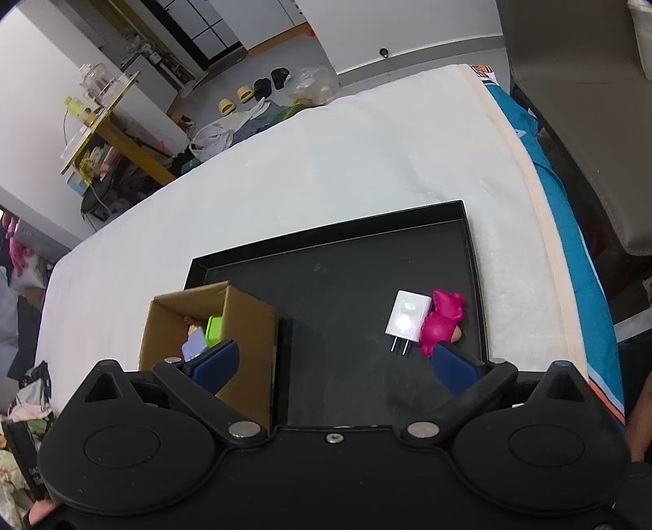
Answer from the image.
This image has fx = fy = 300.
Is the spot at pixel column 509, row 395 further back in the scene than the spot at pixel column 516, row 180? Yes or no?

No

Is the spot at pixel column 556, row 286 further back in the scene than the spot at pixel column 536, row 71? Yes or no?

No

Is the spot at pixel column 248, row 96 further back in the scene than the spot at pixel column 489, row 392? Yes or no?

Yes

